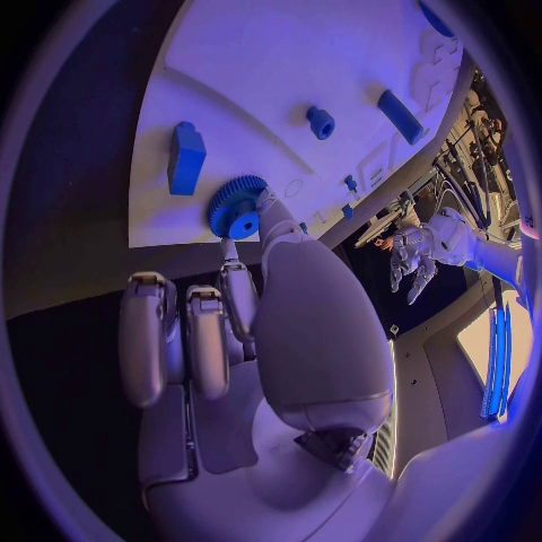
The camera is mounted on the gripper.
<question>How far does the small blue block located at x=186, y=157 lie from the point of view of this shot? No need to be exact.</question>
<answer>approx. 0.05m</answer>
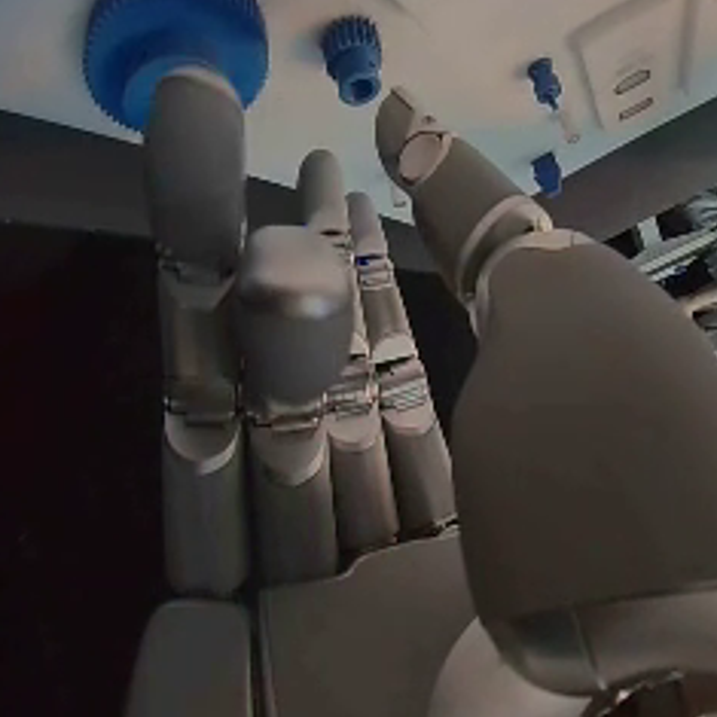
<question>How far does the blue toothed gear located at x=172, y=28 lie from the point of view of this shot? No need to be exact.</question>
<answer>approx. 0.10m</answer>
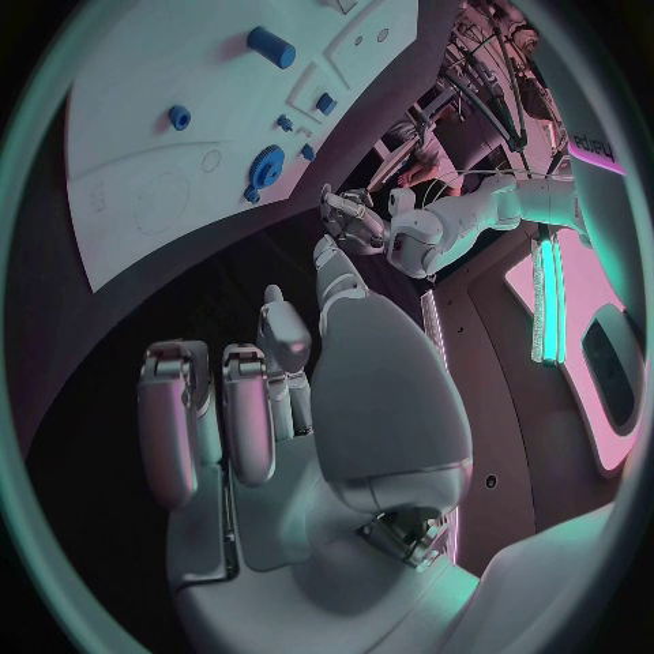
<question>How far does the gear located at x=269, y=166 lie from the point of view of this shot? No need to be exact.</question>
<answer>approx. 0.21m</answer>
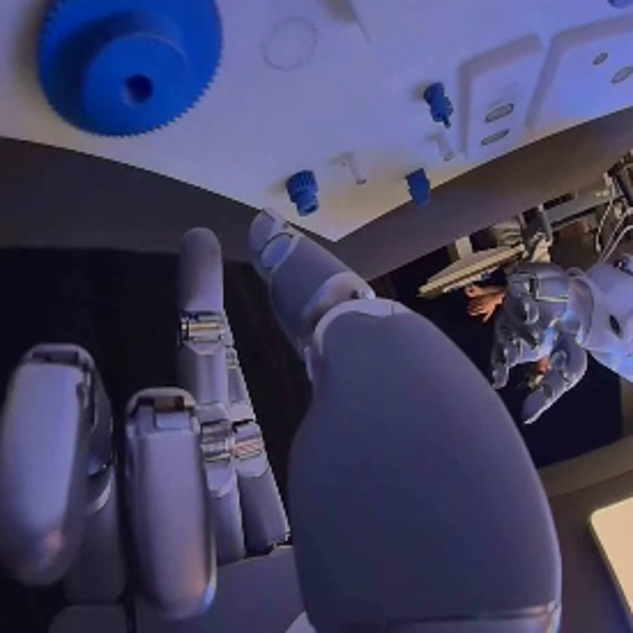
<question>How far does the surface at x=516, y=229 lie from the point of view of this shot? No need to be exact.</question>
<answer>approx. 1.47m</answer>
